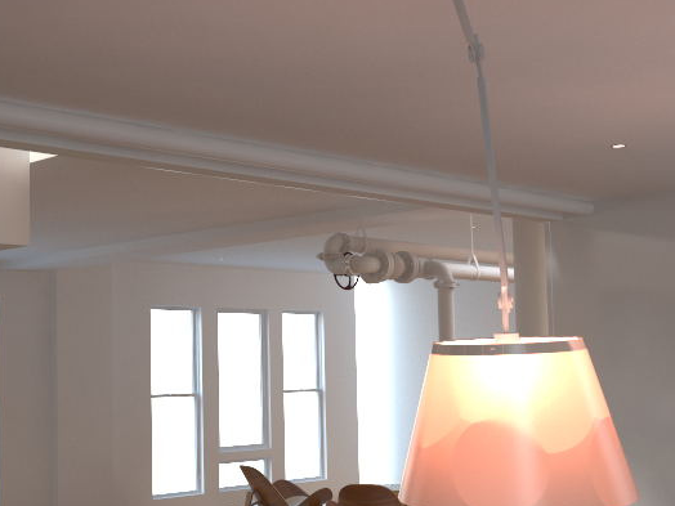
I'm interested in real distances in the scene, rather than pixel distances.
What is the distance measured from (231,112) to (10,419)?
8461 millimetres

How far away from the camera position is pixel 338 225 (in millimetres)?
8310

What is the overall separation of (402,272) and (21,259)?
4.74 meters

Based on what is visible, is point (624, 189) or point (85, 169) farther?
point (85, 169)

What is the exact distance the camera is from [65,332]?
11446mm

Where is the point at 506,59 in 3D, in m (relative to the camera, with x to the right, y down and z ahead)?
(0.42, -0.48, 2.89)

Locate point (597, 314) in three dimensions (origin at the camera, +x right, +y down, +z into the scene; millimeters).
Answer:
(1186, 286, 5335)

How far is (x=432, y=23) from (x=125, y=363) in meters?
10.0

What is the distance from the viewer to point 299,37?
263 cm

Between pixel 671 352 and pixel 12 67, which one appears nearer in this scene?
pixel 12 67

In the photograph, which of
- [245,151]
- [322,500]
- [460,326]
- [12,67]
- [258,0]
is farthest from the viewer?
[460,326]

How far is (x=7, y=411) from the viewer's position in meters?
11.0

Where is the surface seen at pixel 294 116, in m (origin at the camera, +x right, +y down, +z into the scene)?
(-0.13, -0.41, 3.44)

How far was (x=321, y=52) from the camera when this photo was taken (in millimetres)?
2753

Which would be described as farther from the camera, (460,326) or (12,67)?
(460,326)

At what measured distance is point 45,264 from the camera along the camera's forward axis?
34.8ft

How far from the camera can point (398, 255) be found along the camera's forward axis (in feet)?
24.7

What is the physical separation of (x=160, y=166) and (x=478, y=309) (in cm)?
1076

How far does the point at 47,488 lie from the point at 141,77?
29.9 feet

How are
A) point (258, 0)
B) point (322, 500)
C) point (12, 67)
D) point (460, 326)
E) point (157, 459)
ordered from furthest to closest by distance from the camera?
point (460, 326) > point (157, 459) > point (322, 500) > point (12, 67) > point (258, 0)

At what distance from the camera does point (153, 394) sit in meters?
12.5

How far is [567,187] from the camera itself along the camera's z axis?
16.3 feet

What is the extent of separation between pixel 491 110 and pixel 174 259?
355 inches
